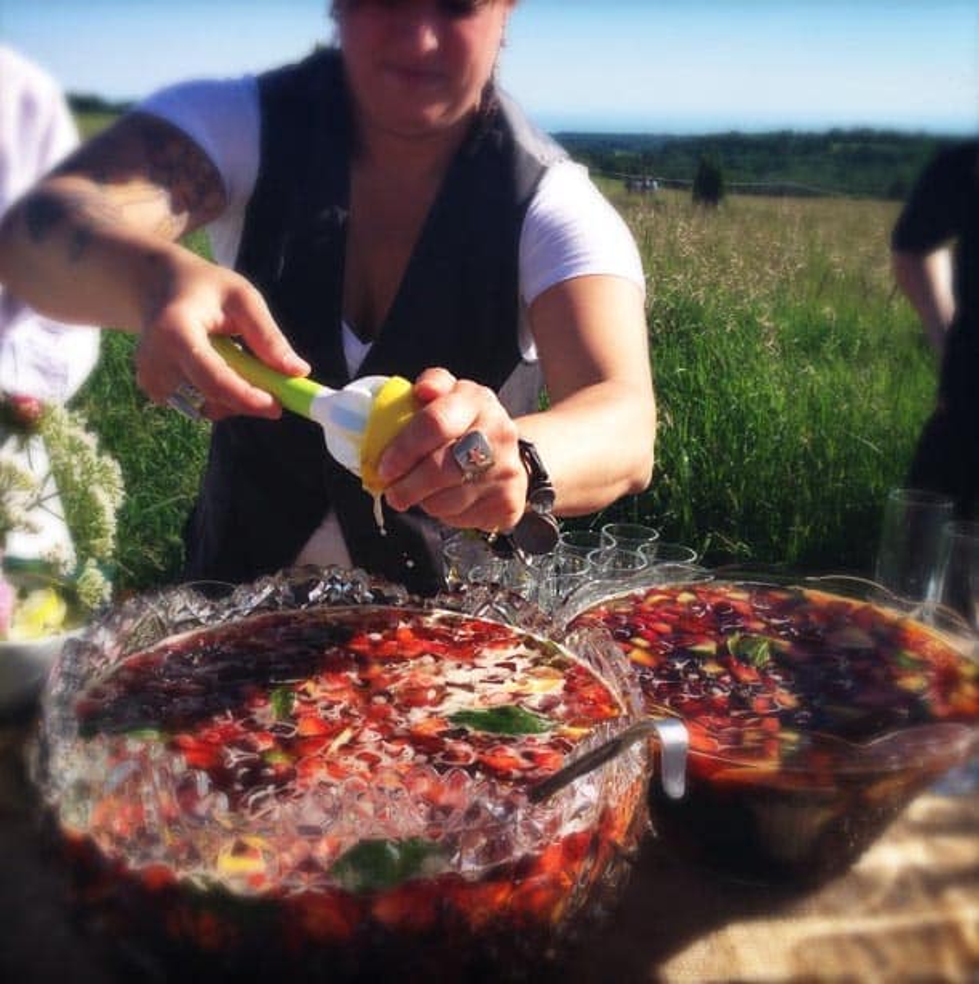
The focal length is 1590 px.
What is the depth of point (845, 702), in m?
0.987
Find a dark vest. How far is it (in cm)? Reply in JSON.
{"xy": [412, 335], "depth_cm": 142.1}
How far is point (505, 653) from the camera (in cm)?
105.0
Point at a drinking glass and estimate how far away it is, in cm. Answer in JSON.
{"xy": [910, 540], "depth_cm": 150.6}
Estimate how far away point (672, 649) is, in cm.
104.5
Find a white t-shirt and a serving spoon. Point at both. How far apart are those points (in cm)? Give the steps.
White t-shirt: at (542, 244), depth ≈ 137.8 cm
Serving spoon: at (617, 747), depth ≈ 85.8 cm
Offset across the image ≈ 35.4 cm
Depth offset = 137.8 - 85.8 = 52.0 cm
Straight-line distance = √(offset across the image² + depth offset²) = √(35.4² + 52.0²) = 62.9 cm
